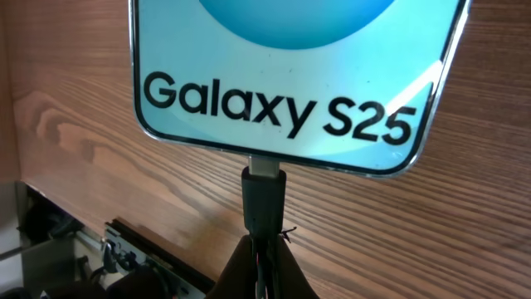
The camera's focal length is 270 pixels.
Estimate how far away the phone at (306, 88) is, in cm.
6.2
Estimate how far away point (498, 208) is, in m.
0.197
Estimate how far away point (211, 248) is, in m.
0.360
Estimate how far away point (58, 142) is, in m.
0.534
